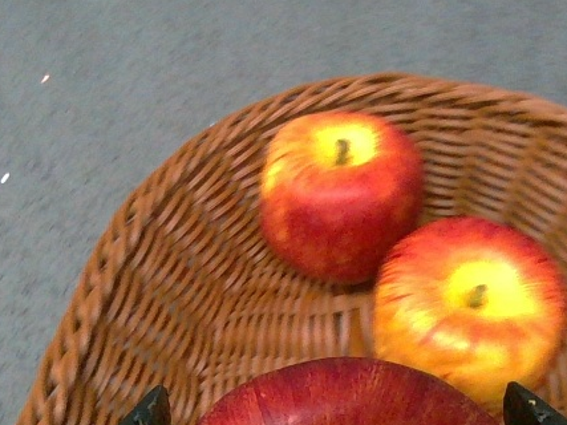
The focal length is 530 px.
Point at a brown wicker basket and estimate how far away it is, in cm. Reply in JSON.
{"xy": [186, 306], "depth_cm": 23.5}
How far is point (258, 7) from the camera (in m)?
0.439
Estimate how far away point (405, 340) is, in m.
0.172
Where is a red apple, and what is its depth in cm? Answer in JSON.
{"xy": [469, 294], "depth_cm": 17.5}
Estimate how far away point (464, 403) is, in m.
0.078
